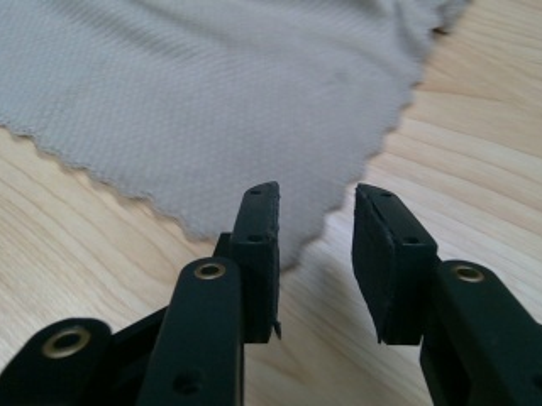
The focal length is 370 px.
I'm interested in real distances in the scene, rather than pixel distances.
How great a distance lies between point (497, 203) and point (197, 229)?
0.108 m

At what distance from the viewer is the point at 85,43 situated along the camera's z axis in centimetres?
17.0

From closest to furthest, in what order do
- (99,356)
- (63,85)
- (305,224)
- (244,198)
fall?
(99,356)
(244,198)
(305,224)
(63,85)

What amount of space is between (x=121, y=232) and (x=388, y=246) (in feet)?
0.309

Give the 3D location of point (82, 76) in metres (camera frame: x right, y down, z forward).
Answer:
(-0.081, -0.054, 0.161)

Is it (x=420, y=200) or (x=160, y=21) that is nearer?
(x=420, y=200)

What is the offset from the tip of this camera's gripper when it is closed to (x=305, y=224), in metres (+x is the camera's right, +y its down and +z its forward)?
(-0.002, 0.001, 0.017)

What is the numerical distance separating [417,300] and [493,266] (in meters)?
0.065

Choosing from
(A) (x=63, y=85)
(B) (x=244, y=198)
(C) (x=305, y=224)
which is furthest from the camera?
(A) (x=63, y=85)

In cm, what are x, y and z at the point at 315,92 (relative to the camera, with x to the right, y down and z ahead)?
(1.9, -4.7, 15.4)

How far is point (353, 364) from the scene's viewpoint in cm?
10.9

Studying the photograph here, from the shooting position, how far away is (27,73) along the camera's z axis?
163 mm

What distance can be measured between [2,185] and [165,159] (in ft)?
0.196

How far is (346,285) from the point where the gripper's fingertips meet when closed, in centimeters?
2.4

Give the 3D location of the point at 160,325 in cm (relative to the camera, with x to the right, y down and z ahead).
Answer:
(-2.0, 2.2, 6.7)

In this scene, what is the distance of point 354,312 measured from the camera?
11.5cm

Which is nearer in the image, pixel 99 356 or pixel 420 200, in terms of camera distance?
pixel 99 356

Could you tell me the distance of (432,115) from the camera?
14.7 centimetres

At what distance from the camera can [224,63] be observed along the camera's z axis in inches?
6.39

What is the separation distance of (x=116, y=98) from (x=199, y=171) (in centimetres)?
5.1

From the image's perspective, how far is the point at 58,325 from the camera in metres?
0.061

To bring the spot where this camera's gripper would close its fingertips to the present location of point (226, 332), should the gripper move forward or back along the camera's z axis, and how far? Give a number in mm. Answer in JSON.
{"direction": "back", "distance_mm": 56}

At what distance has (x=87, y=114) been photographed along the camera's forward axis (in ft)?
0.500

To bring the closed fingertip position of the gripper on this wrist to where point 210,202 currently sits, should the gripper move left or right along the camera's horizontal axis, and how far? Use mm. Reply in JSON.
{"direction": "left", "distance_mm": 35}

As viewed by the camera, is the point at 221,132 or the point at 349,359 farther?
the point at 221,132

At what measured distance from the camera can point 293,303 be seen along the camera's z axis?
11.7 cm

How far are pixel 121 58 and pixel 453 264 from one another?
0.159 metres
